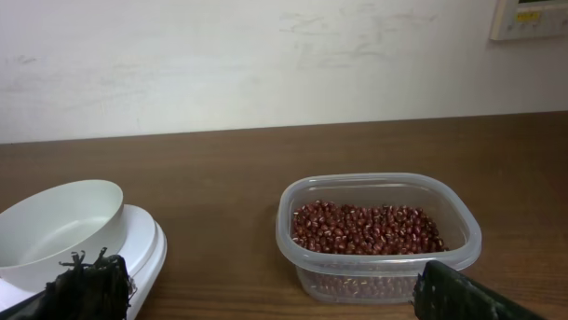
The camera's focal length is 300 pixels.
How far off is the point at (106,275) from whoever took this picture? Looks like 8.2 centimeters.
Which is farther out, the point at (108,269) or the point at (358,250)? It would be the point at (358,250).
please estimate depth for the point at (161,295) 28.9 centimeters or so.
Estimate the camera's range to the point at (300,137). Roughly 57.9 centimeters.
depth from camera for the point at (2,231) 27.3 centimeters.
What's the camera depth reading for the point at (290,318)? I'd estimate 26.0 centimeters.
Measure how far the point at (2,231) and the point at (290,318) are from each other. Close to 27.7 centimeters.
